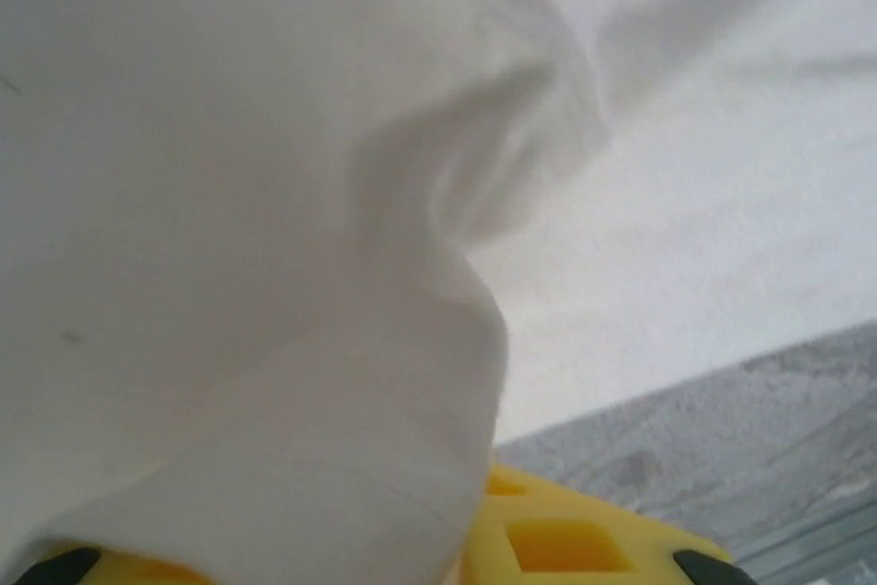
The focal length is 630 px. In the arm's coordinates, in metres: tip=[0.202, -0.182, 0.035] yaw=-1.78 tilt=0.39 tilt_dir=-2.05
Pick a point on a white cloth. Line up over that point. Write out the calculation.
White cloth: pixel (207, 135)
Where the gripper would land: (332, 378)
Error right in the picture: about -0.015 m
Error up in the picture: about 0.049 m
Picture right, in the arm's axes = (cos(yaw), sin(yaw)) = (cos(-1.78), sin(-1.78)) = (-0.208, -0.978)
Picture up, in the arm's axes = (-sin(yaw), cos(yaw)) = (0.978, -0.208)
Move = error right * picture right + error up * picture up = -0.015 * (-0.208, -0.978) + 0.049 * (0.978, -0.208) = (0.051, 0.004) m
Target = tip + move = (0.202, -0.182) + (0.051, 0.004) = (0.253, -0.178) m
Length of the move = sqrt(0.051^2 + 0.004^2) = 0.051 m
Lined up before the move (within 0.02 m)? 0.051 >= 0.02, so no
